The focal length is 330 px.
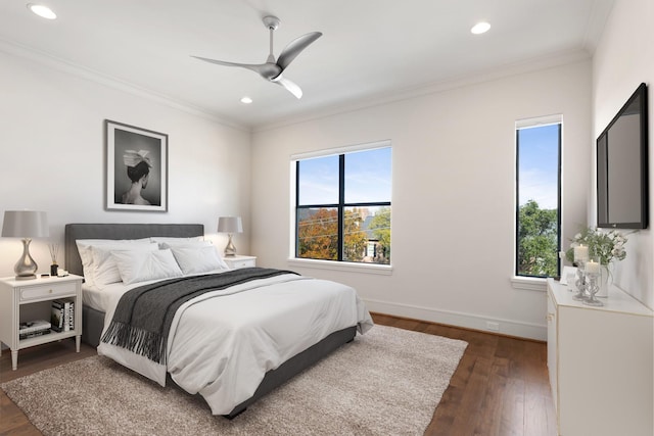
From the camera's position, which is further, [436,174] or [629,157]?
[436,174]

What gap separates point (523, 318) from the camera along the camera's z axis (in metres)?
3.39

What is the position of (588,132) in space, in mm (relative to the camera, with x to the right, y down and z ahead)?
(2466, -811, 3098)

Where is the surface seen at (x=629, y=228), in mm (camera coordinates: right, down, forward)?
(1710, 58, 1851)

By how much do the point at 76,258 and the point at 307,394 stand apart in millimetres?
2751

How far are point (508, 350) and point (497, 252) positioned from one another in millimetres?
985

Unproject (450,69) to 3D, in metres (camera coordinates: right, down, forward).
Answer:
(1.33, -1.60, 3.54)

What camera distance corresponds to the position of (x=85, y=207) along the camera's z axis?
3559mm

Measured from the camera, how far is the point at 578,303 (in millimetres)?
1808

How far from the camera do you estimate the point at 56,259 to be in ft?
10.9

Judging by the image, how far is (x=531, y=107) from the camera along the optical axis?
11.0 feet

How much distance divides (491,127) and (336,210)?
7.57 ft

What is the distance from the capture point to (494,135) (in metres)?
3.53

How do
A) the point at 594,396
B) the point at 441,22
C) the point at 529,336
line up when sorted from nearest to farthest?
the point at 594,396, the point at 441,22, the point at 529,336

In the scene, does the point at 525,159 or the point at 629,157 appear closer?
the point at 629,157

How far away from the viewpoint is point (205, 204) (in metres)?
4.85

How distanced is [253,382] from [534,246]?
10.2 ft

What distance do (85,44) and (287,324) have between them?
316cm

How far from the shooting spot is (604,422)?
1.68 meters

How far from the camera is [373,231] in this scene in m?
4.58

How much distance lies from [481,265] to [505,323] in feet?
2.06

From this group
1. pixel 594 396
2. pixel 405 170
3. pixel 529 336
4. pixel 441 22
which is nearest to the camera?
pixel 594 396
